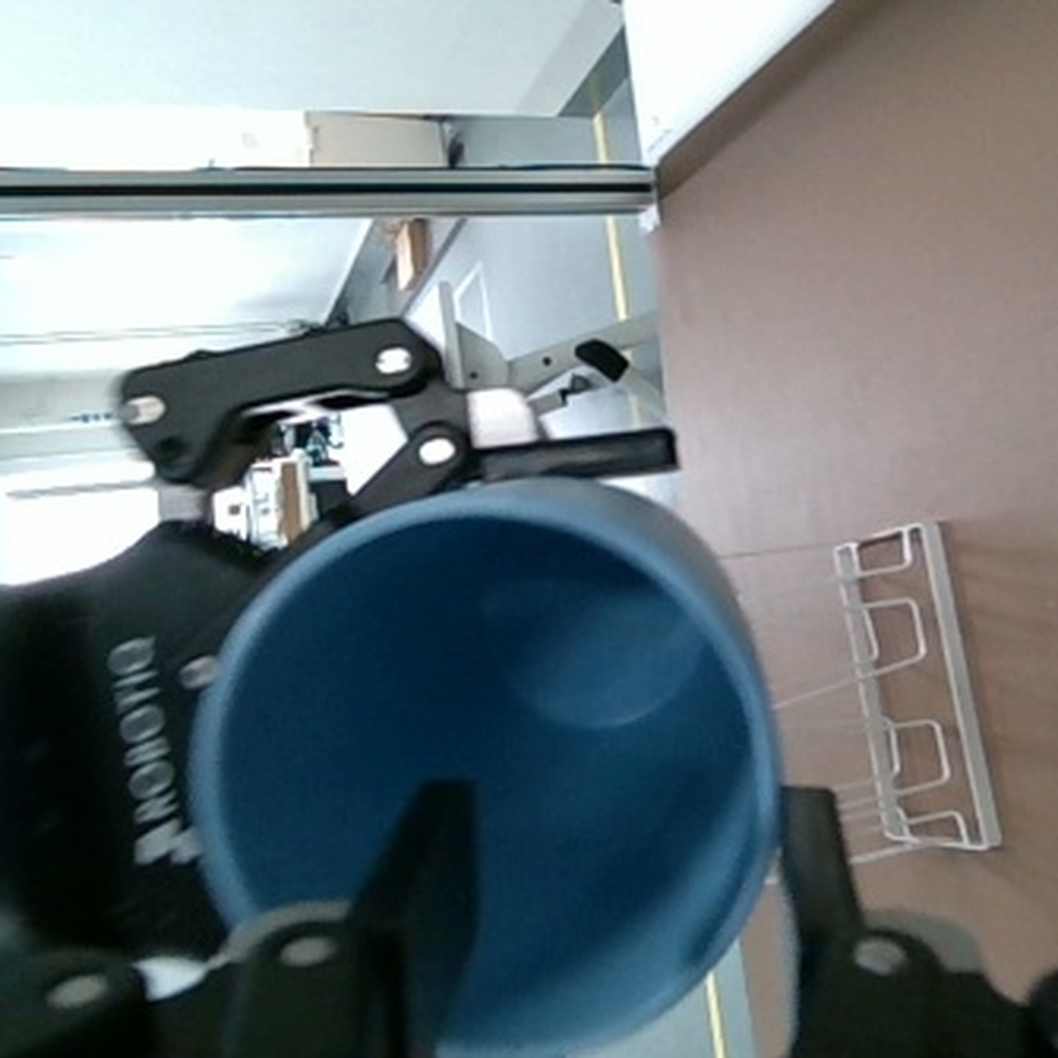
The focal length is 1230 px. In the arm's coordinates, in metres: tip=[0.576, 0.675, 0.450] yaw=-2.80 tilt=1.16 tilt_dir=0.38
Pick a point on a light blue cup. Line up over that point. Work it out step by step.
Light blue cup: at (535, 642)
Spot straight below the gripper: right of the picture
Error right in the picture ≈ -0.056 m
Error up in the picture ≈ 0.012 m
Picture right, in the arm's axes = (cos(yaw), sin(yaw)) = (cos(-2.80), sin(-2.80)) = (-0.942, -0.335)
Picture up, in the arm's axes = (-sin(yaw), cos(yaw)) = (0.335, -0.942)
Move = error right × picture right + error up × picture up = -0.056 × (-0.942, -0.335) + 0.012 × (0.335, -0.942) = (0.057, 0.007) m
Target = tip + move = (0.576, 0.675) + (0.057, 0.007) = (0.633, 0.682) m
Length of the move = √(0.057² + 0.007²) = 0.057 m
Lined up already (within 0.02 m)? 0.057 ≥ 0.02, so no
